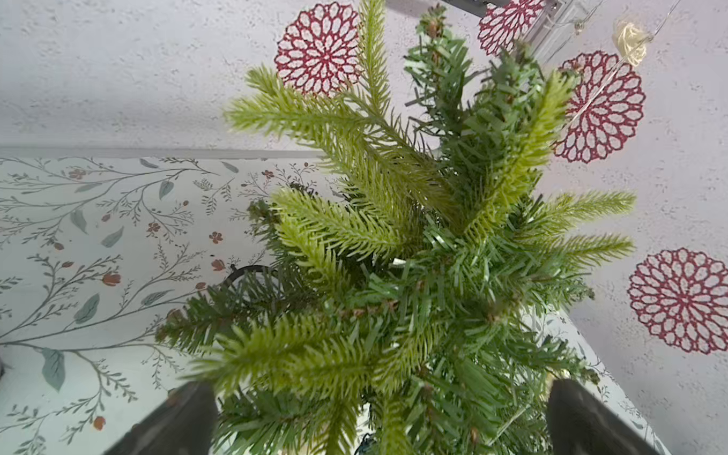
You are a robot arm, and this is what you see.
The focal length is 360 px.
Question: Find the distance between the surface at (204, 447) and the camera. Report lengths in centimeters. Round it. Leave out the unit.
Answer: 9

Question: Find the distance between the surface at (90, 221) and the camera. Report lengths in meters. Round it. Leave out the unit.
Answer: 0.43

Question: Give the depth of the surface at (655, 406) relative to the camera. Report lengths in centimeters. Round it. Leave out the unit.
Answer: 68

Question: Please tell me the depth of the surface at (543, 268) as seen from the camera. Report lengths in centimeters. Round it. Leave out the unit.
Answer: 19

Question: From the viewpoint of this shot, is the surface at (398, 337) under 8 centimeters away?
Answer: No

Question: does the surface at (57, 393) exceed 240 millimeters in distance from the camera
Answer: Yes

